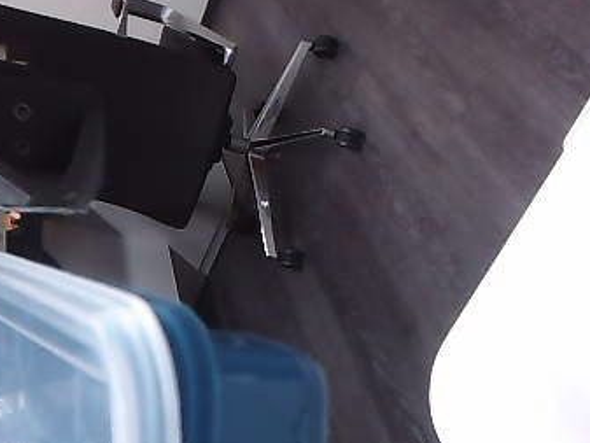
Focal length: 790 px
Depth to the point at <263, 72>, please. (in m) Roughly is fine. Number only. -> 2.8
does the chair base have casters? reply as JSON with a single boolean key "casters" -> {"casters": true}
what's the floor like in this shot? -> It's a dark floor with a wood-plank look.
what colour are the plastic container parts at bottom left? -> They're blue.
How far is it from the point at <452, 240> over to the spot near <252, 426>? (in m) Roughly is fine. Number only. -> 1.6
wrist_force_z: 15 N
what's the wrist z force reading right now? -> The wrist z force reads 15 N.
